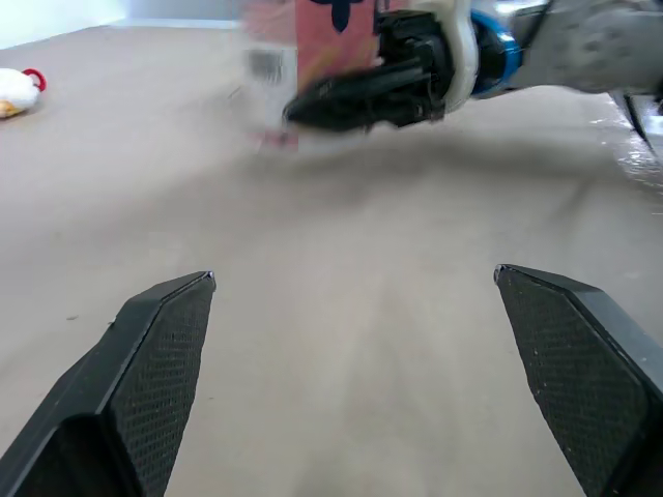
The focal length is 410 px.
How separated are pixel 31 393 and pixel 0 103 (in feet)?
1.02

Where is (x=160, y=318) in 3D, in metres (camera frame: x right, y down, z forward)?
(-0.031, 0.013, 0.072)

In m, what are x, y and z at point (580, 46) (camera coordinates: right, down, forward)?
(0.142, -0.115, 0.232)

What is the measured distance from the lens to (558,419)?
0.07m

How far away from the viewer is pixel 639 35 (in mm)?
219

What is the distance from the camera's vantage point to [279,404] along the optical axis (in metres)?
0.13

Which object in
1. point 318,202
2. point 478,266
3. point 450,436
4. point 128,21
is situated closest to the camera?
point 450,436

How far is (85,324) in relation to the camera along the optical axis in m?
0.16

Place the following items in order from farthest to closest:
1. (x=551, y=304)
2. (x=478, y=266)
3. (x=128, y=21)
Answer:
(x=128, y=21) > (x=478, y=266) > (x=551, y=304)

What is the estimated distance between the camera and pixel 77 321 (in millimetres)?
161

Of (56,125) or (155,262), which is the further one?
(56,125)

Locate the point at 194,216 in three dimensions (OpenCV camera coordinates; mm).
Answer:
(-76, -16, 223)

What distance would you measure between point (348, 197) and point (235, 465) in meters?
0.16

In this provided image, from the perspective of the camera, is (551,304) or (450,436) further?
(450,436)

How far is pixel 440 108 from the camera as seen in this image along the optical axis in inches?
8.90

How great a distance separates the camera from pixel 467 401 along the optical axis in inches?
5.17

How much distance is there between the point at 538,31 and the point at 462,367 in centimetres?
21.3

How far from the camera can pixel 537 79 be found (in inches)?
10.15

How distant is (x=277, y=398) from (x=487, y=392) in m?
0.07

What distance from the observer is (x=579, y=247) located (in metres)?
0.19

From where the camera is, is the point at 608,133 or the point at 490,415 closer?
the point at 490,415

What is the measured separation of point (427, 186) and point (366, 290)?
0.10 metres

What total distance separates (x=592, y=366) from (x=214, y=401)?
10.7cm
